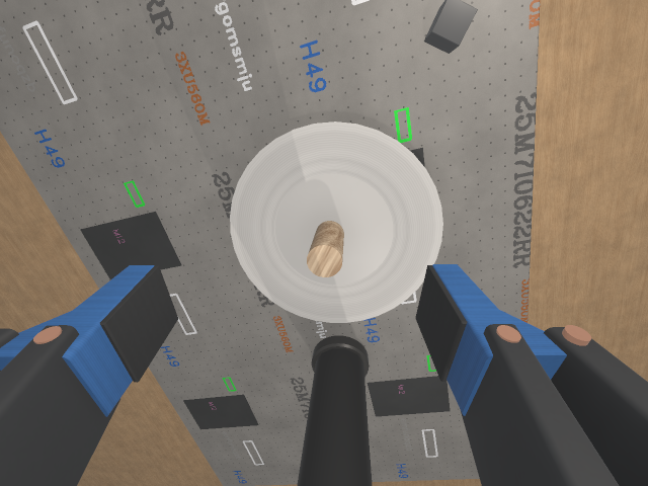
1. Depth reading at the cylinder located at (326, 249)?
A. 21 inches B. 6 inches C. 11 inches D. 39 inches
C
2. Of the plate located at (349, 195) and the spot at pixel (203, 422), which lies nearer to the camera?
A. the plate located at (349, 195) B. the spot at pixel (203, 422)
A
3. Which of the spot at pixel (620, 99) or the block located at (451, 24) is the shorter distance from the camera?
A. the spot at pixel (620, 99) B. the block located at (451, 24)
B
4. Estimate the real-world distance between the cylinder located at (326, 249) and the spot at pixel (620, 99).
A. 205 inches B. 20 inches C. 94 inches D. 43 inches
D
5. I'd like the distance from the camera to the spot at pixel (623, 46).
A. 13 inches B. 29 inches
B
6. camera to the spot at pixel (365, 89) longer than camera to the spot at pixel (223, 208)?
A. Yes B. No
B
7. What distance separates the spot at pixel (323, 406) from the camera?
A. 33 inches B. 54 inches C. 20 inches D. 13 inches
D
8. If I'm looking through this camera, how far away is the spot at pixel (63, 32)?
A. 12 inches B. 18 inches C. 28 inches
A
